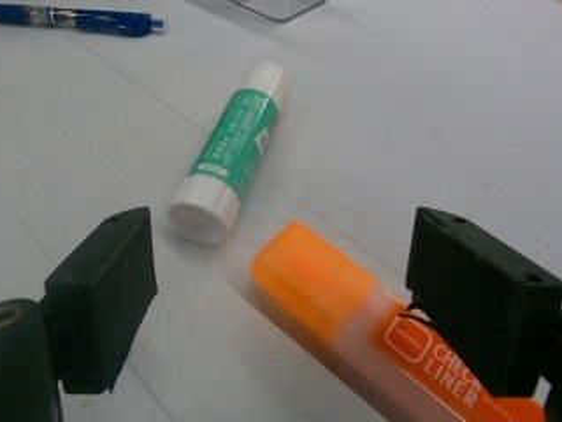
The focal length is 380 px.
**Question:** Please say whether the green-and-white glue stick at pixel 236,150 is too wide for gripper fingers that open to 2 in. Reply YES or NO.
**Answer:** NO

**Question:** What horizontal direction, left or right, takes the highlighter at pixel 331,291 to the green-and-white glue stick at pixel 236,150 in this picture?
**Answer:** left

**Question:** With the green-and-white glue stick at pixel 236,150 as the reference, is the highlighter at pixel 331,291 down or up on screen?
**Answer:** down

